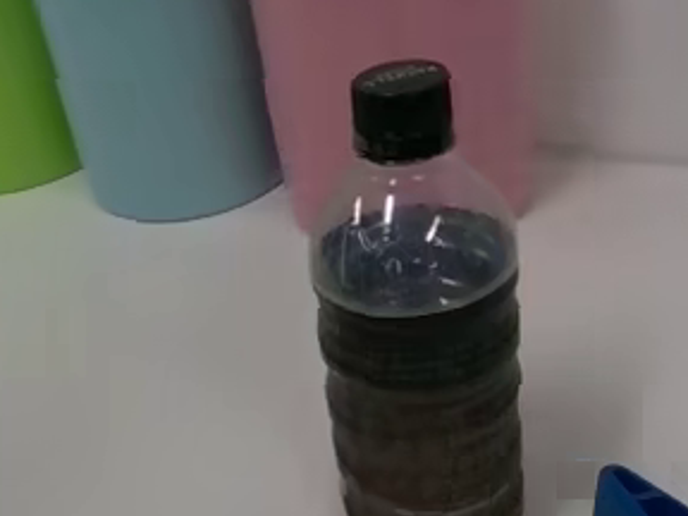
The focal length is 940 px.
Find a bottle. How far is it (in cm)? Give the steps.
Pixel: (416, 283)
Opposite edges: (319, 318), (518, 314)
Size in pixels = √((518 - 319)² + (318 - 314)²) = 199 px
Physical size ≈ 6.3 cm
Depth = focal length × physical size / size in pixels = 940 × 6.3 / 199 = 29.8 cm
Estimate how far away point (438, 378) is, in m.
0.296
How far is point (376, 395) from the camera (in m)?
0.305
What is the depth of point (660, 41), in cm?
54.7
